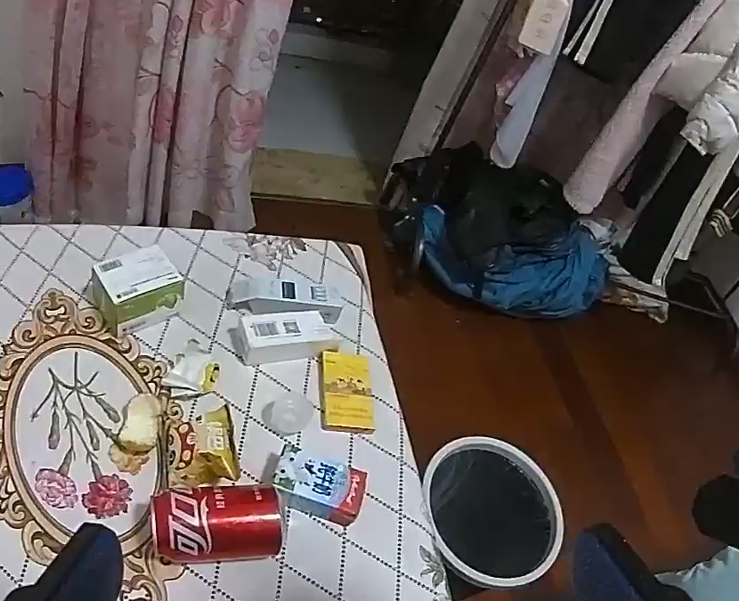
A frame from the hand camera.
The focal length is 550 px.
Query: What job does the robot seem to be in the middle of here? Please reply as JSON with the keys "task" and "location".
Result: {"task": "clearing up items and rubbish", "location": "table"}
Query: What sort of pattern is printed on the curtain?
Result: Pink and red flowers
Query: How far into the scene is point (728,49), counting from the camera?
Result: 92.0 centimeters
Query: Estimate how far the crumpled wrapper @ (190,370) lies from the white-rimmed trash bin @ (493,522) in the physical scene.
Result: 60.6 centimeters
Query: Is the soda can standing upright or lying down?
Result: Lying on its side
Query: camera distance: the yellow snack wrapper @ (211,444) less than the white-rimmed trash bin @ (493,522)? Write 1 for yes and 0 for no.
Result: 1
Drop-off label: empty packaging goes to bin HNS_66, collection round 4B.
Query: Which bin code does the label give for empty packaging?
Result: HNS_66
